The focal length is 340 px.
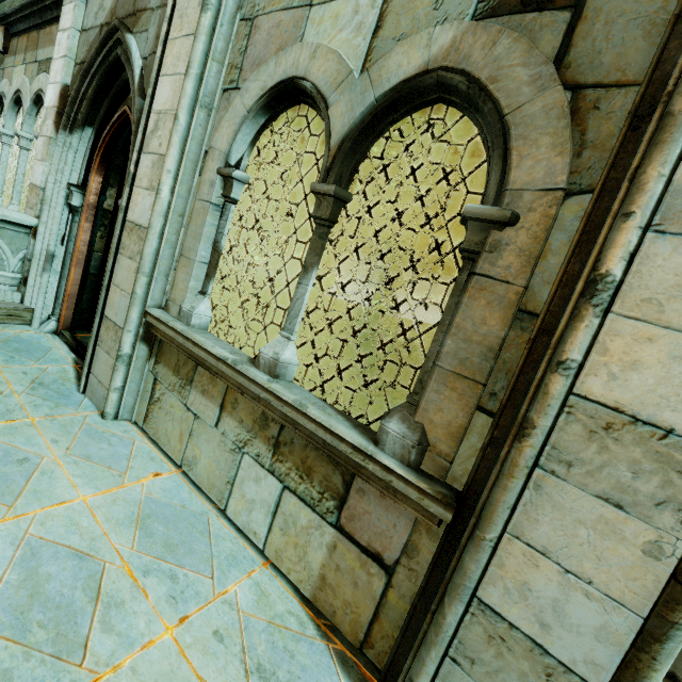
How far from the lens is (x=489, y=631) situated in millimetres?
1279

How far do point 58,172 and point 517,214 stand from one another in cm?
494

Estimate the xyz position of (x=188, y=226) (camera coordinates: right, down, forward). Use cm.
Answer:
(-121, -90, 269)

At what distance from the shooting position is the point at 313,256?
2104 mm

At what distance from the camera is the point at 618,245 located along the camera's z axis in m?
1.10

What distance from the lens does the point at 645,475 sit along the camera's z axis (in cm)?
107

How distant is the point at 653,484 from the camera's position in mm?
1056

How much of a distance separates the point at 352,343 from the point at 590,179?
619 centimetres

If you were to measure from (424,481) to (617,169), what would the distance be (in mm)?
1424

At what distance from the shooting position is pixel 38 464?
2.23 metres

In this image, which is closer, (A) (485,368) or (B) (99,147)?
(A) (485,368)

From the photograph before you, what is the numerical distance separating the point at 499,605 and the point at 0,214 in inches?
221

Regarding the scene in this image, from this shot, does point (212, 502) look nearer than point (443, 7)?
No

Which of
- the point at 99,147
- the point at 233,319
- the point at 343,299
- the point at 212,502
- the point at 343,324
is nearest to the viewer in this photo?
the point at 212,502

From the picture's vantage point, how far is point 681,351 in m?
1.04

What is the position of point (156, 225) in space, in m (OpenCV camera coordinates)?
(-1.44, -0.90, 2.66)

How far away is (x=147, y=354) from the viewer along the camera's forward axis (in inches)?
115

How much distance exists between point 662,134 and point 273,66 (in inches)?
87.4

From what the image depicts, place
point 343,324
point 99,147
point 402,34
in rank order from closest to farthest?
point 402,34
point 99,147
point 343,324

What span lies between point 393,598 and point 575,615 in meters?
0.80

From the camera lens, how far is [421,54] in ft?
5.57

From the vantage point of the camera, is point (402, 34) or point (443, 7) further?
point (402, 34)

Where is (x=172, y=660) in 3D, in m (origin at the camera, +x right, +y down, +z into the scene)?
(-0.73, 1.37, 1.46)
